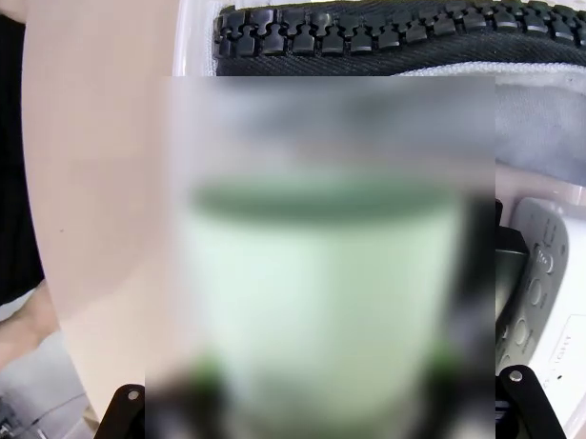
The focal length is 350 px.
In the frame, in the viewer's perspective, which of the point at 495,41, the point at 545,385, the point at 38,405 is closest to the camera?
the point at 495,41

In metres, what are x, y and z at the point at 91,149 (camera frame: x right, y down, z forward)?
(-0.143, -0.050, 0.214)

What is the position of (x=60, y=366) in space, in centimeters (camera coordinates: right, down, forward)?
(-134.7, 84.2, 154.9)

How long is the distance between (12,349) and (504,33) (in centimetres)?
46.9

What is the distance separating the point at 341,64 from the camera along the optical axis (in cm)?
8.2

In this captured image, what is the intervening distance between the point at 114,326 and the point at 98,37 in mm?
226

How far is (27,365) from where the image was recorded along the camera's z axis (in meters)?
1.356

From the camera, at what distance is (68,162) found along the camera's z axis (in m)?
0.222

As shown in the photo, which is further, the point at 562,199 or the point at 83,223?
the point at 83,223

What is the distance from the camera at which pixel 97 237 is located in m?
0.233

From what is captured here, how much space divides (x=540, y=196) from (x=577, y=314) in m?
0.080

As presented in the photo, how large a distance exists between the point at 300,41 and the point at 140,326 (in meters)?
0.243

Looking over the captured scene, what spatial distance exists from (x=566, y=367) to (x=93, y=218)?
0.303 metres

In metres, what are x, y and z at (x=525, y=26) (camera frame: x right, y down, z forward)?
(0.058, -0.049, 0.062)

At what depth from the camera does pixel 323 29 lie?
8.3 cm

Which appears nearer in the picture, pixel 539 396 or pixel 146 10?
pixel 539 396

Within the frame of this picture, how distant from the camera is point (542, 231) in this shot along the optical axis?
124 mm

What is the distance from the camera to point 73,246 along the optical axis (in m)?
0.243

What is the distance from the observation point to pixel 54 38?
0.197 meters

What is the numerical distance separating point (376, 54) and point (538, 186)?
0.460 ft

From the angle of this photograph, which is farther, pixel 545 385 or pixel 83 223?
pixel 83 223

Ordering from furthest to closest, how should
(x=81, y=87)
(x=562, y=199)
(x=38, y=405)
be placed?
(x=38, y=405)
(x=81, y=87)
(x=562, y=199)

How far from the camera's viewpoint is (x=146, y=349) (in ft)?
0.830
